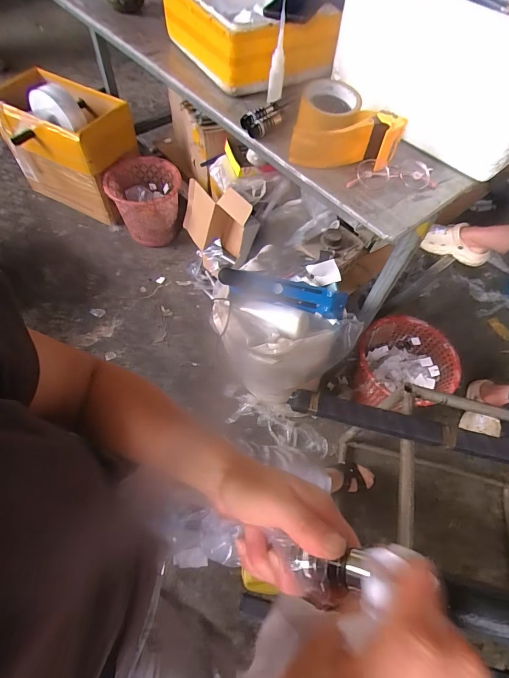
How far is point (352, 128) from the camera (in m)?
0.511
